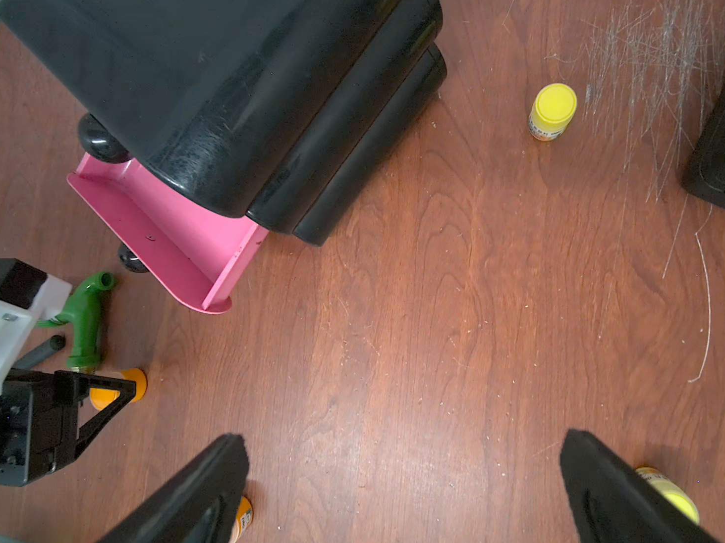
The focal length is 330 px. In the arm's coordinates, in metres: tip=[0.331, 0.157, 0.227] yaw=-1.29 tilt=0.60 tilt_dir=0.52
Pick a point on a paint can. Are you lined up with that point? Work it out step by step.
Paint can: at (556, 101)
Spot straight below the gripper: (448, 354)
Offset right in the picture ~ 0.092 m
Offset up in the picture ~ 0.198 m
Picture right, in the arm's axes = (cos(yaw), sin(yaw)) = (cos(-1.29), sin(-1.29)) = (0.277, -0.961)
Picture up, in the arm's axes = (-sin(yaw), cos(yaw)) = (0.961, 0.277)
Move = offset right * picture right + offset up * picture up = 0.092 * (0.277, -0.961) + 0.198 * (0.961, 0.277) = (0.216, -0.034) m
New position = tip + move = (0.331, 0.157) + (0.216, -0.034) = (0.547, 0.123) m
Length of the move = sqrt(0.216**2 + (-0.034)**2) = 0.219 m
Lined up (within 0.02 m)? 0.219 >= 0.02, so no
